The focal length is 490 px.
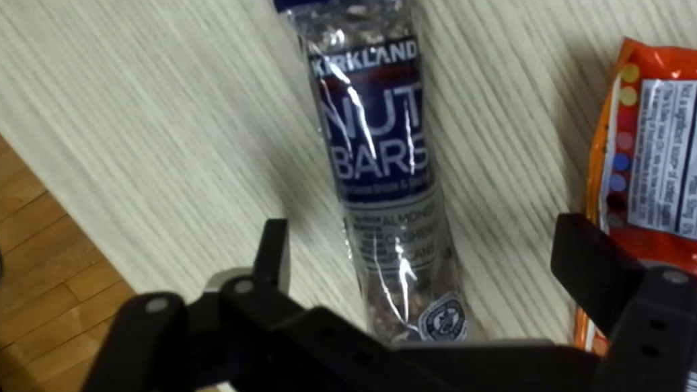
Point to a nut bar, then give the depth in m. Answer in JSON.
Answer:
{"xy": [375, 125], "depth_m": 0.145}

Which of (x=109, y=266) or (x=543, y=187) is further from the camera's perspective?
(x=109, y=266)

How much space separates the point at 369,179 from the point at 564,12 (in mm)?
78

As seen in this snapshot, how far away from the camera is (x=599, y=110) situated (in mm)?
161

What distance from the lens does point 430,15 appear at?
15.4 centimetres

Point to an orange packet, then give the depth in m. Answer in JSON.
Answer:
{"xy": [675, 165], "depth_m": 0.140}

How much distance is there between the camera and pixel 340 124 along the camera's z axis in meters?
0.147

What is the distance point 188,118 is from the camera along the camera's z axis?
0.169m

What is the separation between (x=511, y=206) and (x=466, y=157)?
2.4cm

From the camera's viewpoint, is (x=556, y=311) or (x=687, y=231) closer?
(x=687, y=231)

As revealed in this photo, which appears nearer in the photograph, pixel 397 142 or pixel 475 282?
pixel 397 142

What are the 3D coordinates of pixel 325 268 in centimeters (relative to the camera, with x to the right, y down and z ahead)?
(-0.9, 2.7, 18.6)

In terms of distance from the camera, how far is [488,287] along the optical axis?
18.4 centimetres

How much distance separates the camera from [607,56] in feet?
0.509

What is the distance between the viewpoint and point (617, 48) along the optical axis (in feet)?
0.505

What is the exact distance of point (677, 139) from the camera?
5.43 inches

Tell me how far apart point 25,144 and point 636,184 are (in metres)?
0.206

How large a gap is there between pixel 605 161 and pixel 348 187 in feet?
0.262

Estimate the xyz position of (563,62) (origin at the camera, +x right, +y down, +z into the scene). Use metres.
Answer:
(0.067, -0.042, 0.157)
